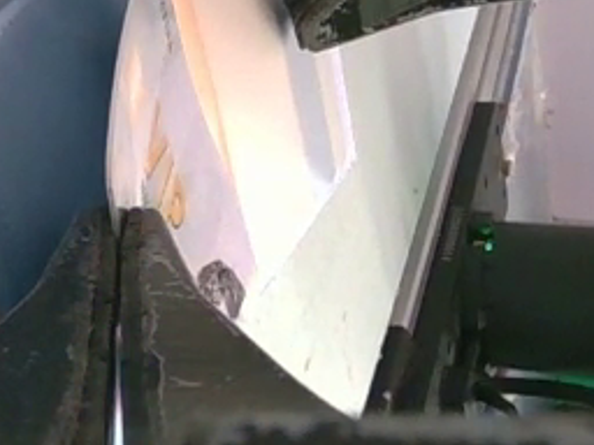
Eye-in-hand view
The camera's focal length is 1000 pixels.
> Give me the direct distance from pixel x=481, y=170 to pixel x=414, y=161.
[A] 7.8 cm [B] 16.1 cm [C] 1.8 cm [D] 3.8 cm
A
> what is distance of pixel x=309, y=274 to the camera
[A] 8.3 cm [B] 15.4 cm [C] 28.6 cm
C
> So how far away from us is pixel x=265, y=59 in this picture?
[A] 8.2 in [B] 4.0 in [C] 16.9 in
A
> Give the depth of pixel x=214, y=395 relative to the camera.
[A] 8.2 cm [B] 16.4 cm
A
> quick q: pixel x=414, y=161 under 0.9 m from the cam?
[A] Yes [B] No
A
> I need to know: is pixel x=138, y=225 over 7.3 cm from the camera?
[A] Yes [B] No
A
